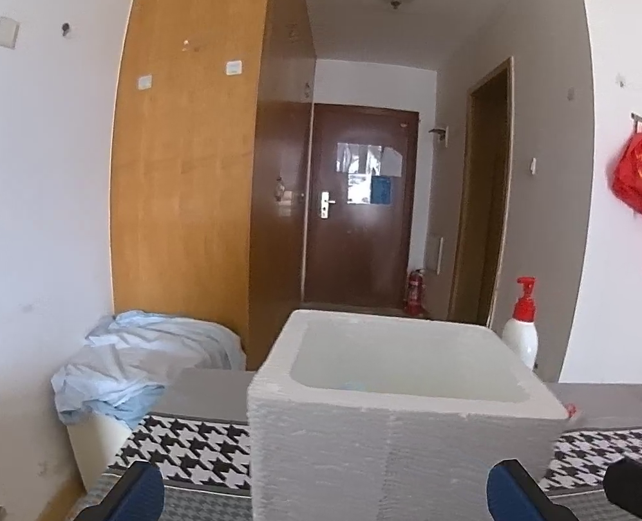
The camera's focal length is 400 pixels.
Query: For this image, determine the depth of pixel [207, 320].
A. 1.51 m B. 2.13 m C. 3.00 m D. 1.07 m
Result: A
Query: How far does pixel [254, 197] lie from the point of view of this shot?
A. 0.87 m B. 2.53 m C. 1.48 m
Result: C
Query: What's the range from the camera to pixel [228, 289]?
A. 0.80 m B. 0.44 m C. 1.48 m
Result: C
Query: how far away is pixel [556, 84] from pixel [207, 320]
A. 9.77 m B. 3.27 m C. 5.65 m D. 1.89 m
Result: D
